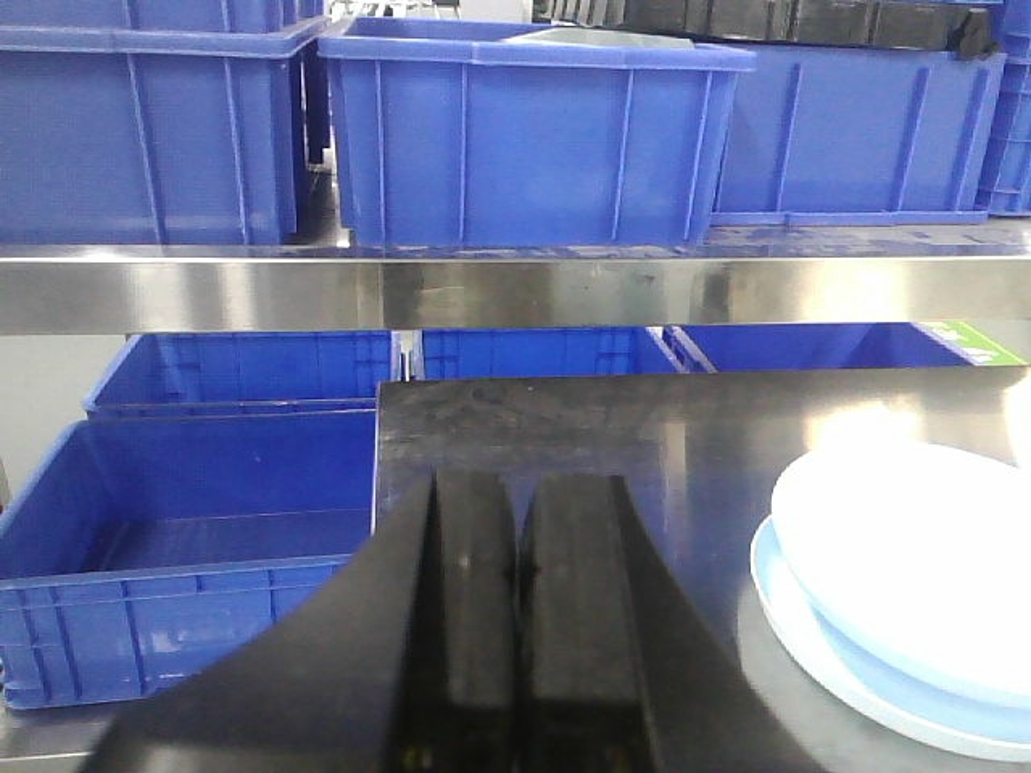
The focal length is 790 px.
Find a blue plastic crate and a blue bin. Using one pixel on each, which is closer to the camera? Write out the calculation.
Blue plastic crate: at (480, 140), depth ~ 64.0 cm
Blue bin: at (163, 538), depth ~ 109.0 cm
Comparison: 64.0 < 109.0
Closer: blue plastic crate
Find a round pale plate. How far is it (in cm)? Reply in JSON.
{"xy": [904, 538], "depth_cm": 40.0}
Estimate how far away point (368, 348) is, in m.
1.42
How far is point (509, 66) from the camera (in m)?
0.62
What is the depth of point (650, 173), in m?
0.67
